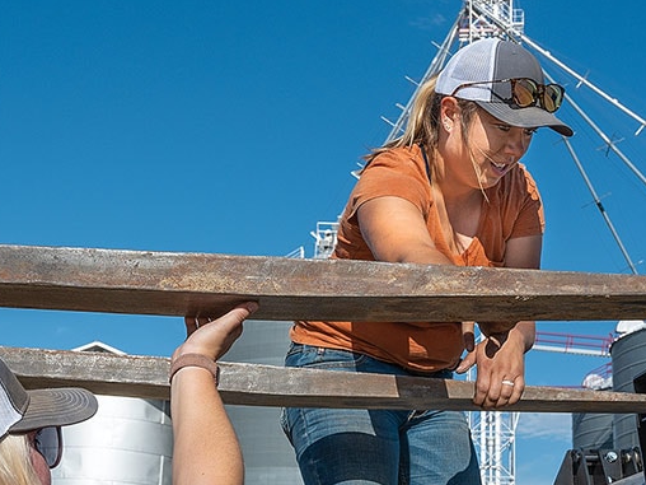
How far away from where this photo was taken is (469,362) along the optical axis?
2.74m

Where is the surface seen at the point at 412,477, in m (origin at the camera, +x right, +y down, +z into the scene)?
(0.19, 0.49, 2.60)

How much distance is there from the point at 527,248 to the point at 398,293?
1205 mm

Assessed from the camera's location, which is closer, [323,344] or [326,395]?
[326,395]

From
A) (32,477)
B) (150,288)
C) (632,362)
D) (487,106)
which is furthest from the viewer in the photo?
(632,362)

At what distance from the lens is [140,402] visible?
19951 mm

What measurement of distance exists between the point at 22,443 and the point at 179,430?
221 mm

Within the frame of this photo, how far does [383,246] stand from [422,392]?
31 centimetres

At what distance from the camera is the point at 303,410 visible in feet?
8.33

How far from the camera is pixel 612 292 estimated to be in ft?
5.38

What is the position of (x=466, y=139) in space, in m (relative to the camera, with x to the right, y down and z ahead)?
(0.30, -0.21, 2.58)

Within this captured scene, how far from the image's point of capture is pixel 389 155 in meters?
2.59

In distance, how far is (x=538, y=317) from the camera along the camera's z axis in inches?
68.5

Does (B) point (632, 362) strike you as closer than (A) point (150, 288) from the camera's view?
No

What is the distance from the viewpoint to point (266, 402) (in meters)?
2.13

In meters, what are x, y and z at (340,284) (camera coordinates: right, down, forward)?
(0.02, 0.05, 1.62)

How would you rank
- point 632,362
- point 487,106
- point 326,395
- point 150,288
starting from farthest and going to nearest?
point 632,362
point 487,106
point 326,395
point 150,288

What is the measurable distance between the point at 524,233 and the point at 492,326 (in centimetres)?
77

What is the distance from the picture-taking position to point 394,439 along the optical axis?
249 cm

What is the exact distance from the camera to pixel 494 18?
26.9 m

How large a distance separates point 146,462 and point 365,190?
1781 centimetres

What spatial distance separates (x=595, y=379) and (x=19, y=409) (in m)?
21.4

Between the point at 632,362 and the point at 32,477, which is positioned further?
the point at 632,362
